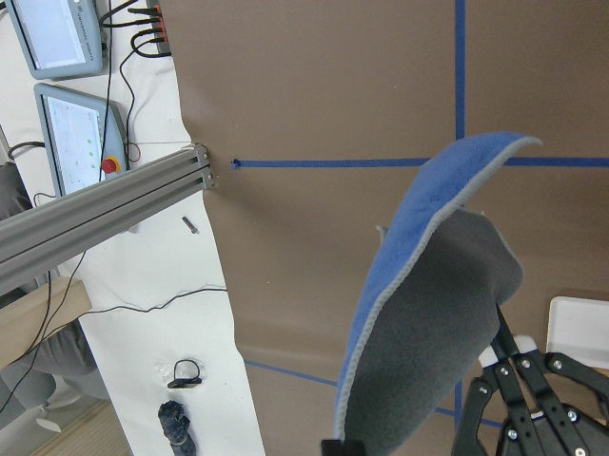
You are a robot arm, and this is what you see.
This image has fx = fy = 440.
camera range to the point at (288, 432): 884 millimetres
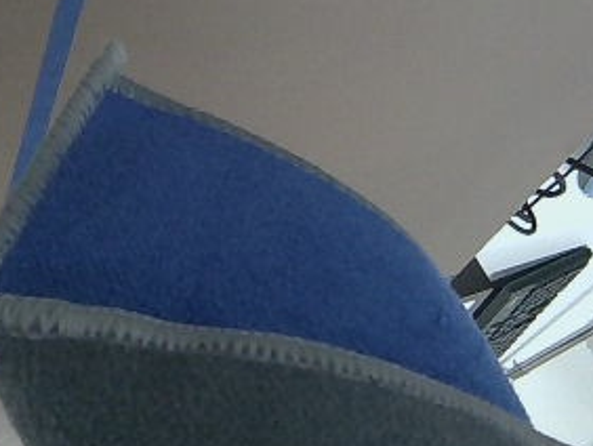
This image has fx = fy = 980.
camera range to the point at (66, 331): 153 millimetres
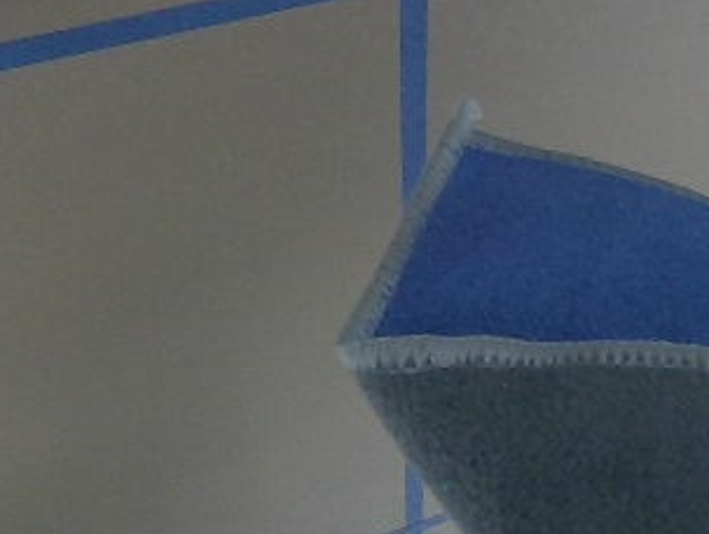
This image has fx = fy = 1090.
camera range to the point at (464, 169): 188 millimetres
